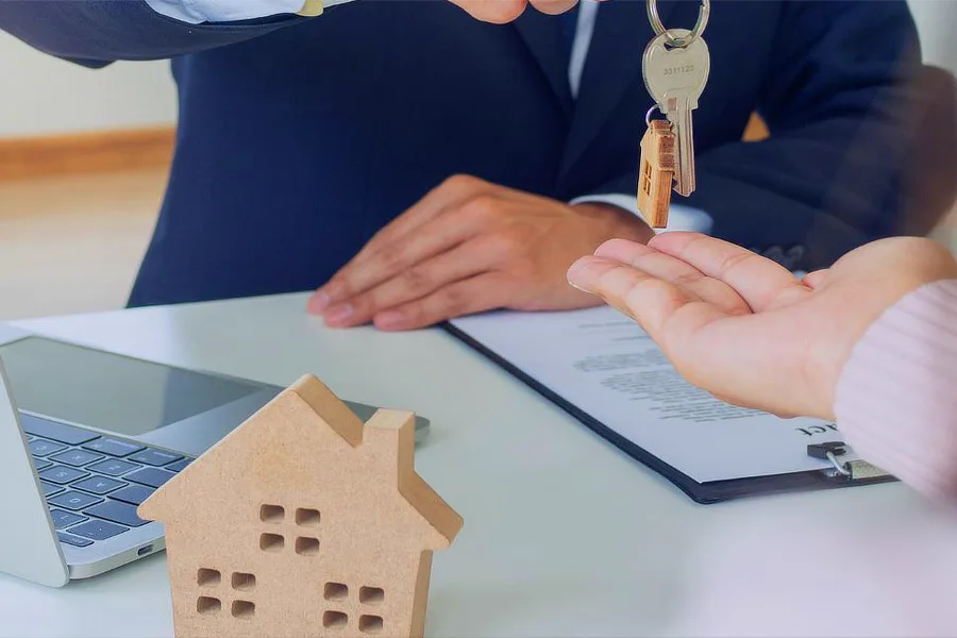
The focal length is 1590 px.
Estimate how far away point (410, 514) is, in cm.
67.4
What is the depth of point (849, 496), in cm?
85.3
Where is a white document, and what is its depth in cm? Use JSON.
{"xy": [645, 392], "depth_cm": 98.7}
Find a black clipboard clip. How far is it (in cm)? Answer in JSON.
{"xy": [844, 467], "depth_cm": 86.2}
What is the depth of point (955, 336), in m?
0.658
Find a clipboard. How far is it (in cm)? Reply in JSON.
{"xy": [687, 482], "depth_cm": 85.0}
